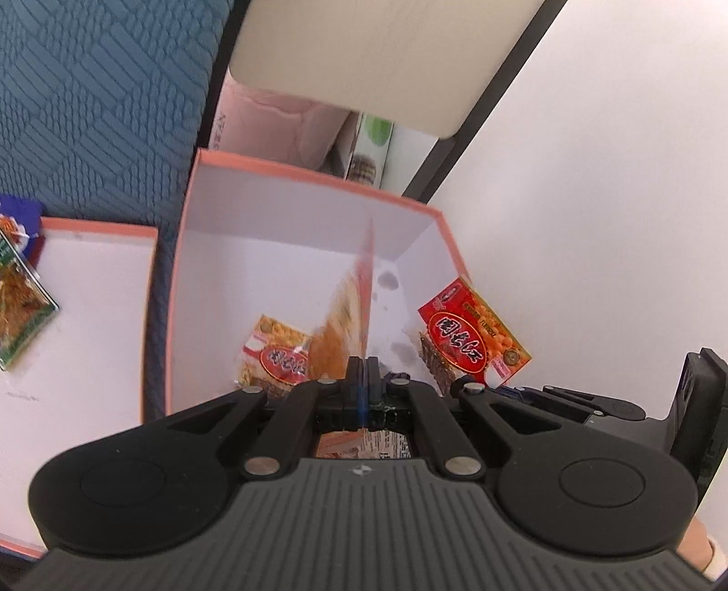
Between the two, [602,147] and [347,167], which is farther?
[347,167]

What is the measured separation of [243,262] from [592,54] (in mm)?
629

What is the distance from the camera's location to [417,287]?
44.8 cm

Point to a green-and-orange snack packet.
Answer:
[18,300]

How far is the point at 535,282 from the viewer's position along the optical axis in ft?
1.708

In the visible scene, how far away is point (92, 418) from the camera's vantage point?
214 millimetres

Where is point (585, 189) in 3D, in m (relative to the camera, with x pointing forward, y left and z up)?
(0.429, -0.344, 0.148)

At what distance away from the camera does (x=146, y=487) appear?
1.79 inches

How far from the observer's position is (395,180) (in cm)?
86.4

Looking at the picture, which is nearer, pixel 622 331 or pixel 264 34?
pixel 264 34

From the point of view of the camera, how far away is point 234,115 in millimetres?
844

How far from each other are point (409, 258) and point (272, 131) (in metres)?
0.677

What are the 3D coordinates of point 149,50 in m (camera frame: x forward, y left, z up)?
(0.179, 0.168, 0.185)

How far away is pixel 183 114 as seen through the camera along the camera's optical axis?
239 mm

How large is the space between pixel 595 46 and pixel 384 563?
66.5cm

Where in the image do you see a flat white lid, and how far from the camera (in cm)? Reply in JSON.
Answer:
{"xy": [91, 318], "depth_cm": 25.7}

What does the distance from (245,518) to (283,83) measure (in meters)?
0.347

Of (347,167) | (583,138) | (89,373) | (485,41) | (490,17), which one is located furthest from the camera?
(347,167)

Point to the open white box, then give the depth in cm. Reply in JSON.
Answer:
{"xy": [291, 182], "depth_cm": 33.0}

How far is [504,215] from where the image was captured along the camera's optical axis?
1.874 feet
